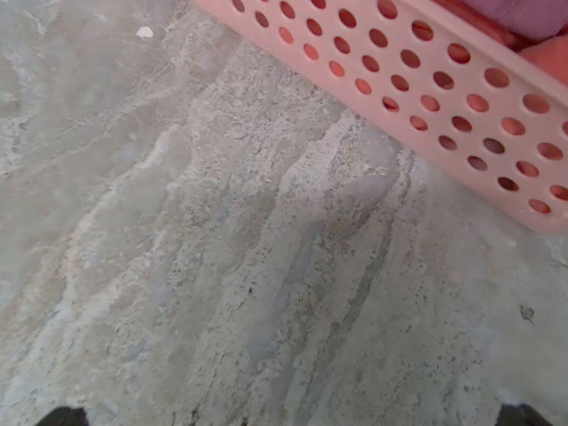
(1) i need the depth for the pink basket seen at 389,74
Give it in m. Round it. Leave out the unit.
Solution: 0.18
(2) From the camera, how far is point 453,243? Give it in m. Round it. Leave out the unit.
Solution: 0.20
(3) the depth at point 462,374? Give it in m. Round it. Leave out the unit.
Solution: 0.18
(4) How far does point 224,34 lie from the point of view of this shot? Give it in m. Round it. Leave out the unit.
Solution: 0.22
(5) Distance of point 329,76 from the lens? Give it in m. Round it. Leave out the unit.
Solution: 0.20
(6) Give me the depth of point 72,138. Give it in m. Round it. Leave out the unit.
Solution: 0.20
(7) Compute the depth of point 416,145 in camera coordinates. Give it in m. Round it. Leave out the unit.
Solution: 0.20
